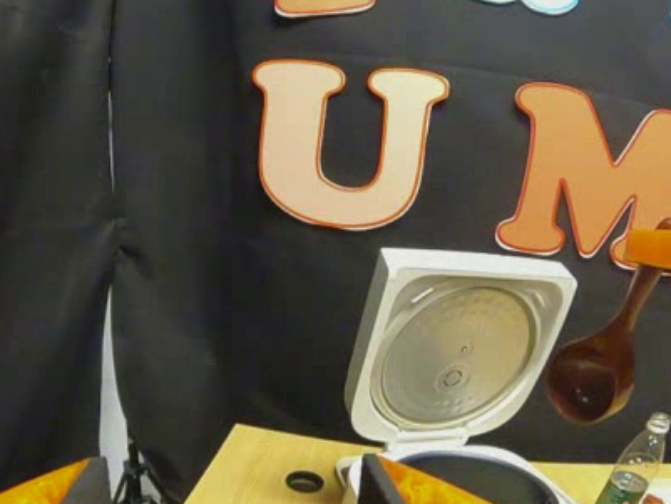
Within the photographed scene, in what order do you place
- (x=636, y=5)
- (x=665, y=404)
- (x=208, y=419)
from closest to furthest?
(x=636, y=5) → (x=665, y=404) → (x=208, y=419)

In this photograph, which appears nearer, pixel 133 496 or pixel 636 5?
pixel 636 5

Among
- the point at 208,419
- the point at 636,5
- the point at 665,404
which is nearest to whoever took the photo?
the point at 636,5

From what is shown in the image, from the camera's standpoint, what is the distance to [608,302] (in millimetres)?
839

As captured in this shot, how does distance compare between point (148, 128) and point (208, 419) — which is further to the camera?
point (208, 419)

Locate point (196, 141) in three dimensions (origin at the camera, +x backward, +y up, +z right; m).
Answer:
(-0.916, 0.227, -0.245)

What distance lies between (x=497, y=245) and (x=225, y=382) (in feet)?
2.032

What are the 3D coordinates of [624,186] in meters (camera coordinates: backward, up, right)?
(-0.803, 0.119, 0.494)

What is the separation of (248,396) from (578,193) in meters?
0.748

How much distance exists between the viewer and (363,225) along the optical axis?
34.25 inches

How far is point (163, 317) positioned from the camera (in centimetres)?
99.2

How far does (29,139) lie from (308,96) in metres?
0.453

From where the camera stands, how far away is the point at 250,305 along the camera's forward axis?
971 millimetres

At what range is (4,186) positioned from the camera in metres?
0.627

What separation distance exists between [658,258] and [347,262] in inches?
23.85

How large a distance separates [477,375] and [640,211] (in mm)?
499

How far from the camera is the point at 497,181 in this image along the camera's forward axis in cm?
83.0

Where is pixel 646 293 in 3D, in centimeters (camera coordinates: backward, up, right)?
(-36.9, -3.7, 24.7)

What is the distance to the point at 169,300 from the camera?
3.245 feet

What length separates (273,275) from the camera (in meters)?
0.932

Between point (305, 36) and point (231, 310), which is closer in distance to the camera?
point (305, 36)

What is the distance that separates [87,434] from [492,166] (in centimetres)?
93.5

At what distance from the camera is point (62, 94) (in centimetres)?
74.4
